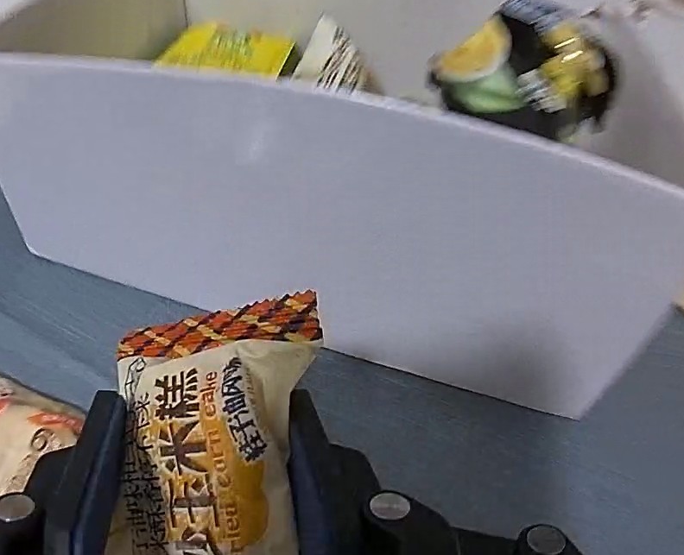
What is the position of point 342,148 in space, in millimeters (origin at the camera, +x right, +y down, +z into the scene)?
(1, -37, 151)

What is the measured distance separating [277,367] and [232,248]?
10.5 centimetres

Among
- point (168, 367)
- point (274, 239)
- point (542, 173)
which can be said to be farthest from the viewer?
point (274, 239)

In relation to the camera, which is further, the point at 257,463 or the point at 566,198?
the point at 566,198

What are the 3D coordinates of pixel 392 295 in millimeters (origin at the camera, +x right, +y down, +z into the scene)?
(19, 6, 193)

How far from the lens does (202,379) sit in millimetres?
95

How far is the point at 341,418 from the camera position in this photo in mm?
207

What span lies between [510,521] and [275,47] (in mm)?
289

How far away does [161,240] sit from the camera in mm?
206

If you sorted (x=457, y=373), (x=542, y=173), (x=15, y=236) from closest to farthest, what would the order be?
1. (x=542, y=173)
2. (x=457, y=373)
3. (x=15, y=236)

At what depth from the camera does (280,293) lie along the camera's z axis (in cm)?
21.0

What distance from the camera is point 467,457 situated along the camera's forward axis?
0.201 meters

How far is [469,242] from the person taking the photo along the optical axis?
16.5 centimetres

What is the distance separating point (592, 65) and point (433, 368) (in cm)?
14.1

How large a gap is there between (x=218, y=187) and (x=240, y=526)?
0.121 meters

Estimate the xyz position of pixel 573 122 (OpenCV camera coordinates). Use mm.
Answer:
(88, -54, 177)

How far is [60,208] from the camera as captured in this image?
0.685 ft

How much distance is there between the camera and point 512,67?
6.95 inches

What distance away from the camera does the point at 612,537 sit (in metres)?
0.182

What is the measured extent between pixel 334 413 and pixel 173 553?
13.0 centimetres

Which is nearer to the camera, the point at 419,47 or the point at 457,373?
the point at 457,373

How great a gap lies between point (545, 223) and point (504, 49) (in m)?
0.073
